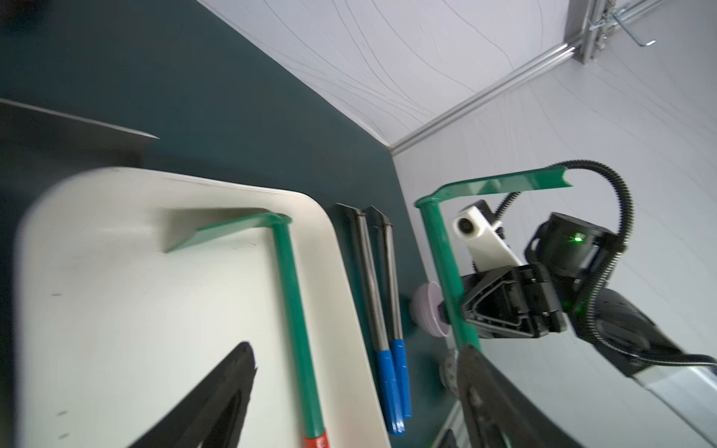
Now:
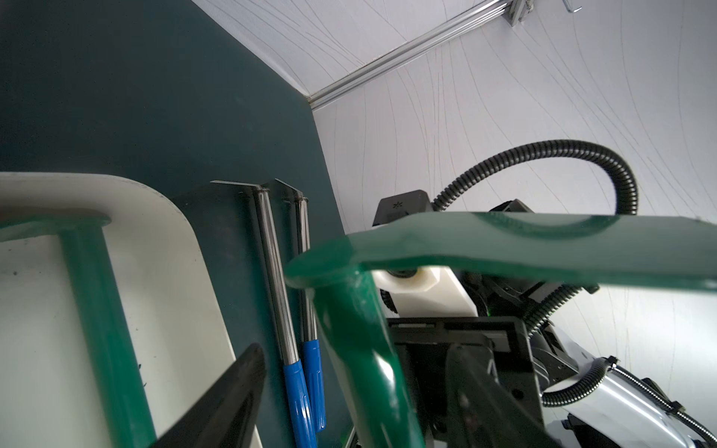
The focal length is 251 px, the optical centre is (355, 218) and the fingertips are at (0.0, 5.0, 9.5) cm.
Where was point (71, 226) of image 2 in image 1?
[277, 223]
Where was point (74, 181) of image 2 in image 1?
[276, 193]
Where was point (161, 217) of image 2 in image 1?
[318, 221]
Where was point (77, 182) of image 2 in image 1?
[278, 195]
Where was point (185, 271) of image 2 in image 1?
[329, 260]
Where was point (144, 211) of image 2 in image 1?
[309, 216]
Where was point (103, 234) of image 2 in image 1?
[289, 230]
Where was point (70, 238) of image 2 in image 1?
[277, 228]
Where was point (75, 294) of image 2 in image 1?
[278, 263]
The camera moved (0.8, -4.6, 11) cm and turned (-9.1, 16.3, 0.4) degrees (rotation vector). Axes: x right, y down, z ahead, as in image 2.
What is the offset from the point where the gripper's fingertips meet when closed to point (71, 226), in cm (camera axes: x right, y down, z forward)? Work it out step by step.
Match in image 1: (277, 223)
Lens distortion: small
With the camera's turn undone = (277, 223) rotated by (9.1, -16.3, -0.4) degrees = (187, 181)
Disparity in x = 187 − 71 = 116 px
Pixels from centre = 187 − 355 = -168 px
Depth = (focal length × move right − pixels from centre × move ahead) ÷ disparity = (251 × 0.8 − (-168) × 11) ÷ 116 = (200.8 − (-1848)) ÷ 116 = 2048.8 ÷ 116 = 17.7 cm
Right of the camera = (x − centre x) × depth ÷ focal length = (71 − 355) × 17.7 ÷ 251 = -20.0 cm
Down from the camera = (y − centre y) × depth ÷ focal length = (226 − 218) × 17.7 ÷ 251 = 0.6 cm
From the fingertips = (right, down, depth) − fingertips = (-20.0, 0.6, 17.7) − (0.0, 5.0, 9.5) = (-20.0, -4.4, 8.2) cm
Between the fingers? no
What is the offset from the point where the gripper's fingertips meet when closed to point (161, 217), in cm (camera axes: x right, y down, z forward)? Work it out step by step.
Match in image 1: (318, 221)
Lens distortion: small
With the camera's turn undone = (318, 221) rotated by (9.1, -16.3, -0.4) degrees = (238, 180)
Disparity in x = 238 − 161 = 77 px
Pixels from centre = 238 − 355 = -117 px
Depth = (focal length × move right − pixels from centre × move ahead) ÷ disparity = (251 × 0.8 − (-117) × 11) ÷ 77 = (200.8 − (-1287)) ÷ 77 = 1487.8 ÷ 77 = 19.3 cm
Right of the camera = (x − centre x) × depth ÷ focal length = (161 − 355) × 19.3 ÷ 251 = -14.9 cm
Down from the camera = (y − centre y) × depth ÷ focal length = (217 − 218) × 19.3 ÷ 251 = -0.1 cm
From the fingertips = (right, down, depth) − fingertips = (-14.9, -0.1, 19.3) − (0.0, 5.0, 9.5) = (-14.9, -5.1, 9.8) cm
Between the fingers? no
